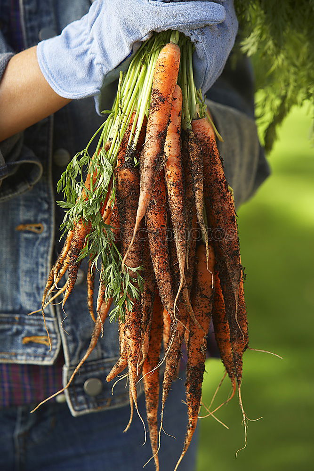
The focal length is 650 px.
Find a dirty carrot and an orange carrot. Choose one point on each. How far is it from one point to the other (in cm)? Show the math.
Dirty carrot: pixel (176, 181), depth ~ 58.8 cm
Orange carrot: pixel (132, 263), depth ~ 60.4 cm
Gap in the image plane ~ 8.5 cm
Depth gap = 60.4 - 58.8 = 1.6 cm
Total distance = sqrt(gap in the image plane**2 + depth gap**2) = sqrt(8.5**2 + 1.6**2) = 8.6 cm
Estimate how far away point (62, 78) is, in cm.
61.1
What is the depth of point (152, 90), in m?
0.586
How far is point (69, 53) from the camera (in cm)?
60.9
